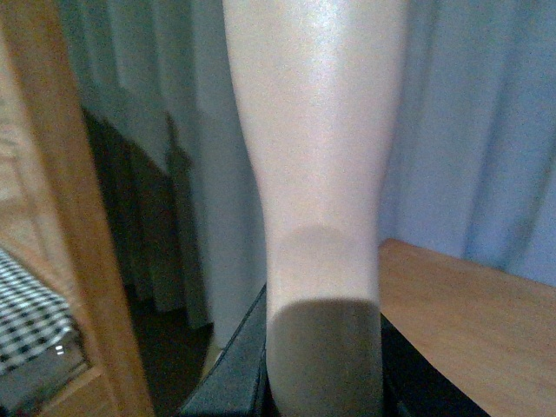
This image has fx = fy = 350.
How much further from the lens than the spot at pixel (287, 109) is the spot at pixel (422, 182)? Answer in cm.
57.2 centimetres.

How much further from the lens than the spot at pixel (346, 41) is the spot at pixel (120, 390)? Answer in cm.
43.0 centimetres.

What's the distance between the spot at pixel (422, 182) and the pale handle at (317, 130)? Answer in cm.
63.2 centimetres.

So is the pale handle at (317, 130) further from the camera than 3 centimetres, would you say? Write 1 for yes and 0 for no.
1

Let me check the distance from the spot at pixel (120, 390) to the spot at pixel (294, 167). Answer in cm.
55.8 centimetres.

